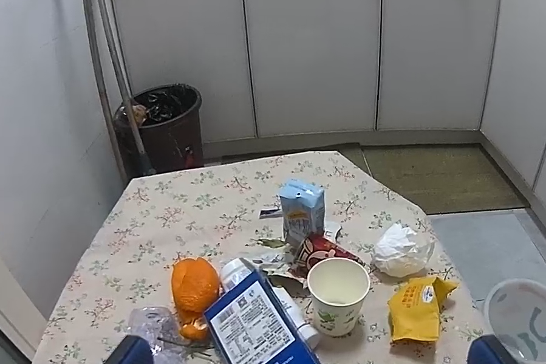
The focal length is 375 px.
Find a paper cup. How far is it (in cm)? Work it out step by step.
Location: (337, 295)
Opposite edges: (332, 257), (348, 335)
Apparent span = √((348 - 332)² + (335 - 257)²) = 80 px
Actual span ≈ 9.7 cm
Depth = focal length × actual span / apparent span = 375 × 9.7 / 80 = 45.5 cm
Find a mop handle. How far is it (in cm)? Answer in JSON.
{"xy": [112, 48], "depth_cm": 75.7}
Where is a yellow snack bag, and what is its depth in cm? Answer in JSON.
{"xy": [416, 308], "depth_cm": 43.4}
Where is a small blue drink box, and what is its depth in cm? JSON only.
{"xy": [302, 209], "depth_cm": 46.8}
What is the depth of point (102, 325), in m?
0.466
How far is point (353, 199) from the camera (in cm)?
65.8
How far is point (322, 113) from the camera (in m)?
1.166
